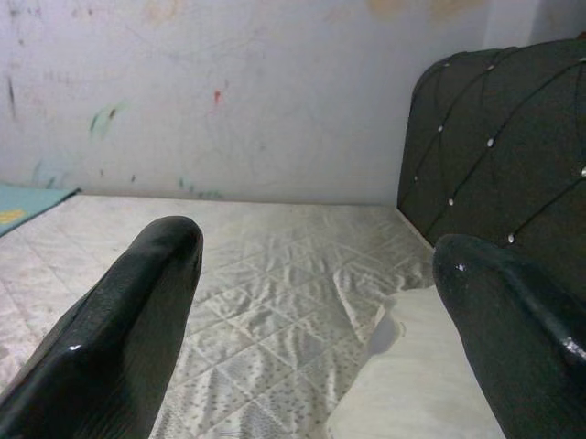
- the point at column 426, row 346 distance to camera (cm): 47.8
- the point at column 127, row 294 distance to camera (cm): 6.6
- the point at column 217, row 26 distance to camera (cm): 121.4
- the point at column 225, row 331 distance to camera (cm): 71.7
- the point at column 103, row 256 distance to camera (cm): 95.2
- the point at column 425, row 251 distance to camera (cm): 107.4
